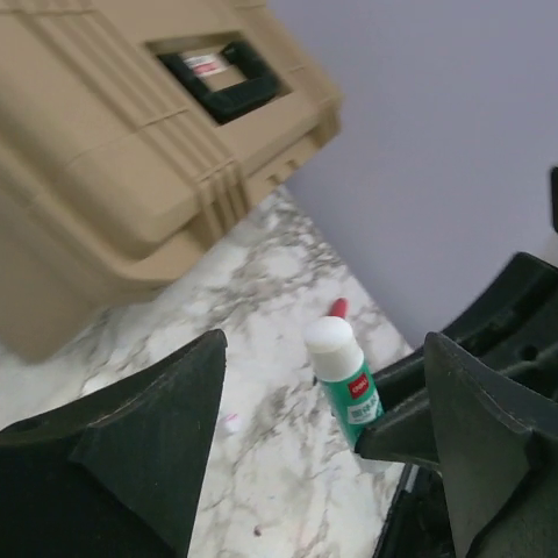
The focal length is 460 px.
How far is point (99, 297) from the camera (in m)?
0.270
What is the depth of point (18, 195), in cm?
24.7
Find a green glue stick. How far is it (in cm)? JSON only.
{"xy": [336, 355], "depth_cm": 16.2}
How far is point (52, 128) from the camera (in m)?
0.241
